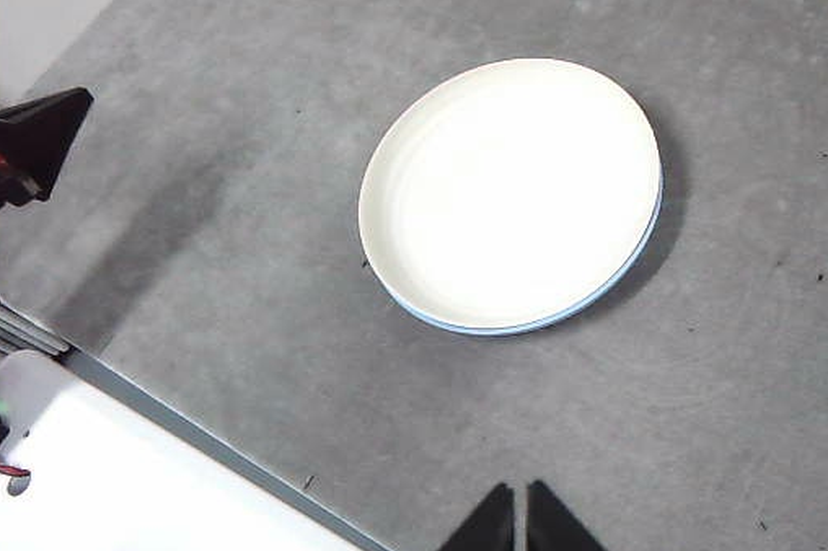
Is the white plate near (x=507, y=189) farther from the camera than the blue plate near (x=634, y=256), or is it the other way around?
white plate

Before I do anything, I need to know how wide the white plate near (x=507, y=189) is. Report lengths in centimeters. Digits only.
20.9

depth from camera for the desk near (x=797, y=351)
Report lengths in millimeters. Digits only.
411

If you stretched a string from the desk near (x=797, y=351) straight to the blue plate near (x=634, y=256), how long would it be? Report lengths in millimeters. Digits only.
106

